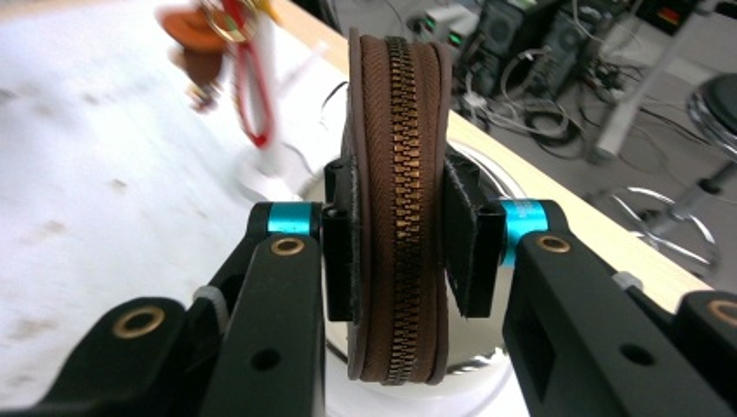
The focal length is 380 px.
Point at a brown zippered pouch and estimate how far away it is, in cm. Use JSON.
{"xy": [400, 70], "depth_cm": 11.1}
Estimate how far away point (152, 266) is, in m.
0.256
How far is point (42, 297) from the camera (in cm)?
23.6
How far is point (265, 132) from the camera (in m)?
0.240
